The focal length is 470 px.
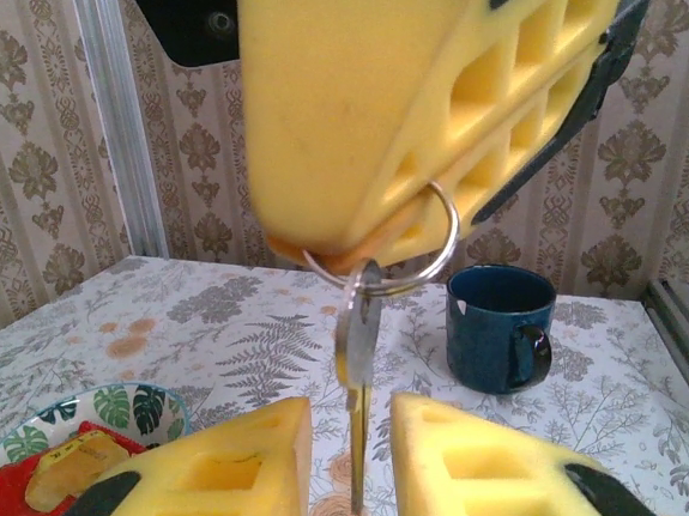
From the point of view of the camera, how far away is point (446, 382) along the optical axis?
42.0 cm

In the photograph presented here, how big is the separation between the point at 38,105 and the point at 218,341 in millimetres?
384

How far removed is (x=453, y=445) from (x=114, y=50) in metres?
0.74

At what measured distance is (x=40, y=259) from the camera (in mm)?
595

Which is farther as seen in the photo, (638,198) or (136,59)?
(136,59)

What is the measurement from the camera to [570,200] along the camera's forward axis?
1.834 ft

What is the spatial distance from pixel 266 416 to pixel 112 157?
0.72 meters

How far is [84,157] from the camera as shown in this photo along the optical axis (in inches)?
25.53

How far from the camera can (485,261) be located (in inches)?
24.46

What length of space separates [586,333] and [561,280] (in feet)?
0.46

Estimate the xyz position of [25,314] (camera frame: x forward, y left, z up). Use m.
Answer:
(0.583, 0.402, -0.071)

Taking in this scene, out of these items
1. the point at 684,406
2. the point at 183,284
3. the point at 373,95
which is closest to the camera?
the point at 373,95

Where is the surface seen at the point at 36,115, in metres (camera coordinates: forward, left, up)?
(0.574, 0.387, 0.179)

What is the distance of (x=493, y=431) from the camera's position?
0.07 metres

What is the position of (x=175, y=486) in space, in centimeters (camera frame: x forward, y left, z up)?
(6.1, 2.2, -3.0)

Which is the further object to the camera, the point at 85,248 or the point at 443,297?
the point at 85,248

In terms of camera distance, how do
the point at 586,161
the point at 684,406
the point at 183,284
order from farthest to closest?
the point at 183,284, the point at 586,161, the point at 684,406

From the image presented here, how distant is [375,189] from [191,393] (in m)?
0.41

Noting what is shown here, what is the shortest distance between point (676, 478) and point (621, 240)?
317 mm

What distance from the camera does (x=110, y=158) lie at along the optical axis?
69.3 centimetres

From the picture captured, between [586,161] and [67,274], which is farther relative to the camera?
[67,274]

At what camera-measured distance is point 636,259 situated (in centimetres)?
56.5

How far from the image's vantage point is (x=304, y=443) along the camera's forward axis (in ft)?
0.27
